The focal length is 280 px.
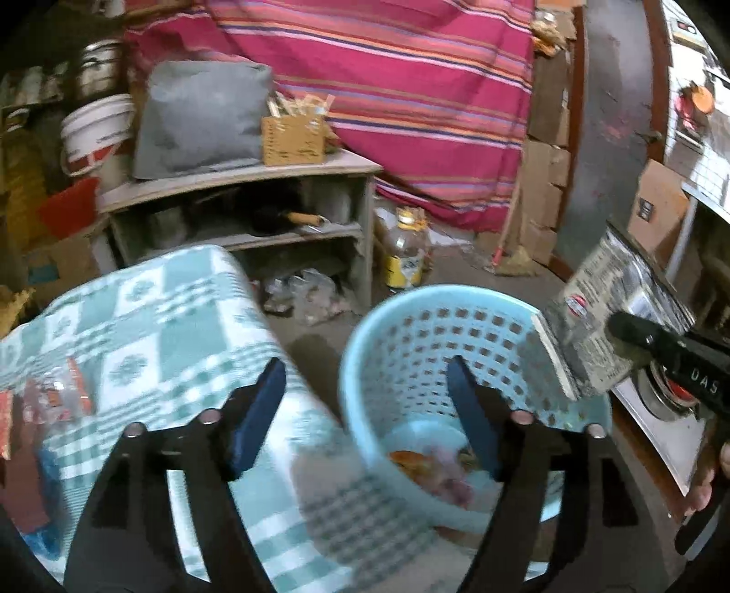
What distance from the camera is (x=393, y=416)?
373mm

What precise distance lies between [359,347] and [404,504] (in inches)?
4.97

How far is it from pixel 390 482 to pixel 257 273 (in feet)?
3.001

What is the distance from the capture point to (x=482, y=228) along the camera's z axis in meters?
1.459

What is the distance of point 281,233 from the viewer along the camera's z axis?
2.488ft

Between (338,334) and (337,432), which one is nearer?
(337,432)

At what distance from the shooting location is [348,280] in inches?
39.88

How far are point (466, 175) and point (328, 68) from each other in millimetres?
784

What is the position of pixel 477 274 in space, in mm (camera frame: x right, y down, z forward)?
(565, -79, 1343)

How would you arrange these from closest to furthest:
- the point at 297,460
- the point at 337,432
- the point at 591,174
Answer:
1. the point at 297,460
2. the point at 337,432
3. the point at 591,174

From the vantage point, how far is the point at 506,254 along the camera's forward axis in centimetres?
142.5

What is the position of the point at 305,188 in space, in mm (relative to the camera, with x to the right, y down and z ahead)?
(-188, -325, 846)

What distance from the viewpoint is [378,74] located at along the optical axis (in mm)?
820

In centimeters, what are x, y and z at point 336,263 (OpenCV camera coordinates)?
(-10.3, -10.0, 103.9)

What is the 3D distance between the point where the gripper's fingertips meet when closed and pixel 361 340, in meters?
0.098

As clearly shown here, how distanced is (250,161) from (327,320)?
23.72 inches

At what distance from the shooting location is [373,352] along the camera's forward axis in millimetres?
252

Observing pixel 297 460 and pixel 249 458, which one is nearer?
pixel 249 458

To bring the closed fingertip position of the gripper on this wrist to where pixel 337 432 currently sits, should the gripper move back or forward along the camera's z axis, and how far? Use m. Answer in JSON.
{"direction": "forward", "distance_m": 0.053}

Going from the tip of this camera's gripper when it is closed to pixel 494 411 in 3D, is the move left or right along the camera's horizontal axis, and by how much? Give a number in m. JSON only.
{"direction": "right", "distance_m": 0.041}

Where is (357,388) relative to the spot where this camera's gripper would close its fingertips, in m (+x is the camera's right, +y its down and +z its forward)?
(-0.005, 0.034, 0.059)

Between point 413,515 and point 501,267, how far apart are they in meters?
1.425

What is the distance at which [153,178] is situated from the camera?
0.663 meters

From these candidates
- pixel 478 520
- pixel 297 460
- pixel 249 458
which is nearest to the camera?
pixel 249 458

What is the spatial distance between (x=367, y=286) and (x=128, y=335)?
722mm

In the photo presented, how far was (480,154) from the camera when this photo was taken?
3.766ft

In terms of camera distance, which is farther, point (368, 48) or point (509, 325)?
point (368, 48)
